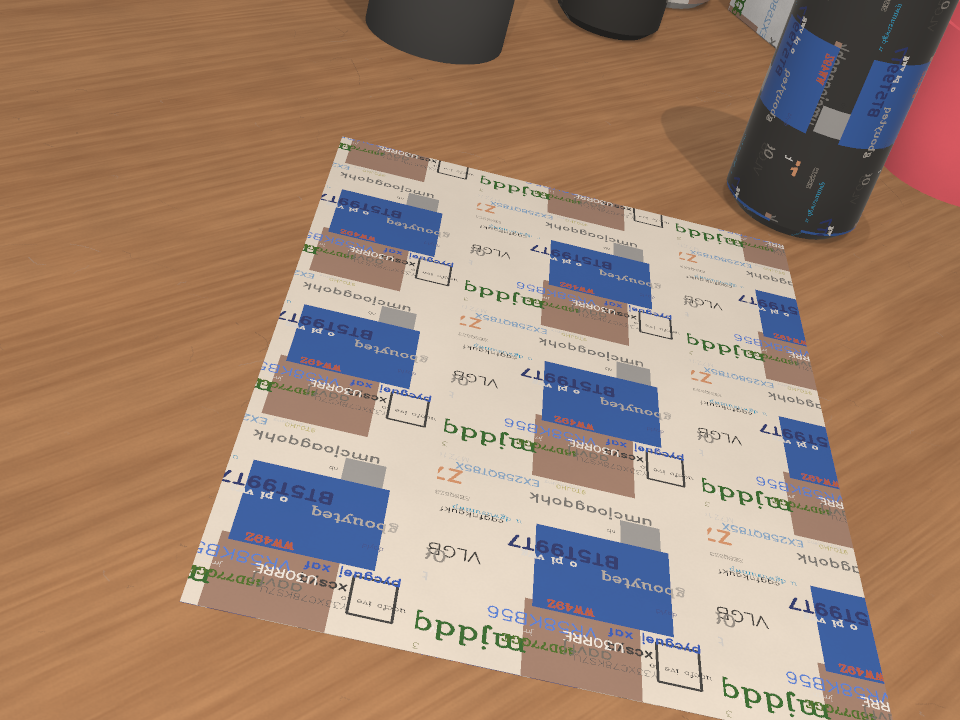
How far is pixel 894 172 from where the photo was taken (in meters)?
0.734

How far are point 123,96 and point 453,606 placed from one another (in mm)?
315

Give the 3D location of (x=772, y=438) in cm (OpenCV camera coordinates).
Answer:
(10.9, 2.9, 50.7)

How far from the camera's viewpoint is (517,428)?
476 millimetres

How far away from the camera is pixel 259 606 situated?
1.253ft

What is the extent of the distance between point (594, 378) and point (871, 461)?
0.108 meters

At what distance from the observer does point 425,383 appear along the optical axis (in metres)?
0.484

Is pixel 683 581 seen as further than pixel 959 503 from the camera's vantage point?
No

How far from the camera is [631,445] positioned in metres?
0.483

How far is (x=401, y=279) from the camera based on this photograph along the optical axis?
536 mm

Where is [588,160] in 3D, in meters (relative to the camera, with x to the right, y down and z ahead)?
(0.052, -0.096, 0.661)

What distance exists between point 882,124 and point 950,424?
146 mm

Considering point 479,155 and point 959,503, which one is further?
point 479,155

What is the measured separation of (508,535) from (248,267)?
0.520ft

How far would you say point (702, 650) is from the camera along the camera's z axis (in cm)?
40.9

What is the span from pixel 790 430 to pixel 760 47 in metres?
0.403

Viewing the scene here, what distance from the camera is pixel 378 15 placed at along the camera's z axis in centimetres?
71.7

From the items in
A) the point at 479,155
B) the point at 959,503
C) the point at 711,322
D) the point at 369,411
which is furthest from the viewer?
the point at 479,155

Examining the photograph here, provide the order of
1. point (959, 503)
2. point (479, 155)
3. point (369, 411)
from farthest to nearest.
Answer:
1. point (479, 155)
2. point (959, 503)
3. point (369, 411)

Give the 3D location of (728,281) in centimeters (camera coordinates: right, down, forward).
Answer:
(10.8, -3.4, 59.6)

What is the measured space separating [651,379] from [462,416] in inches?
3.38

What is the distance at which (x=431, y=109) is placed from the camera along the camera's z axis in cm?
66.6
